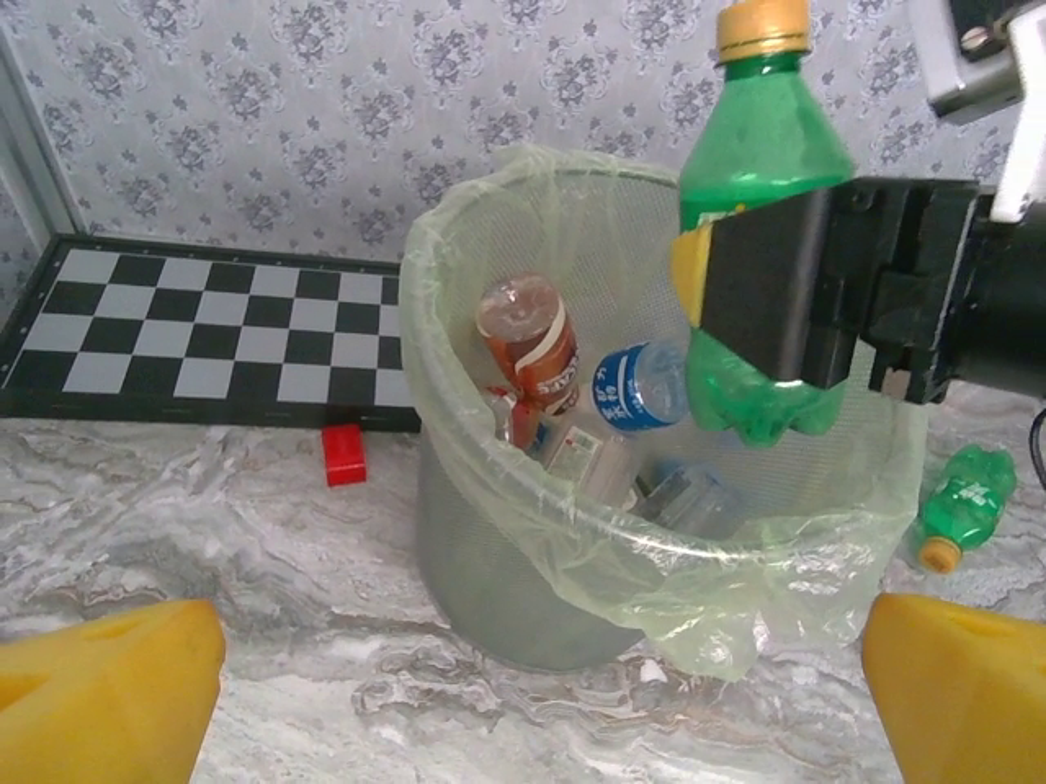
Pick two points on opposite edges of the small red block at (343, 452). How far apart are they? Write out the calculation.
Physical size ≈ 4.8 cm
Endpoints: (340, 427), (347, 482)
Size in the image = sqrt((347 - 340)^2 + (482 - 427)^2) = 55 px
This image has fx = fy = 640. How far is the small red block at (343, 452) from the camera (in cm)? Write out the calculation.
Depth = focal length * physical size / size in the image = 640 * 4.8 / 55 = 55.9 cm
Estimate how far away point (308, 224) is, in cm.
68.7
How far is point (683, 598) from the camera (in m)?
0.26
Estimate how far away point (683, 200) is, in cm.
24.4
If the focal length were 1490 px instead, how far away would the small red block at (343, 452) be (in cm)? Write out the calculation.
Depth = focal length * physical size / size in the image = 1490 * 4.8 / 55 = 130.0 cm
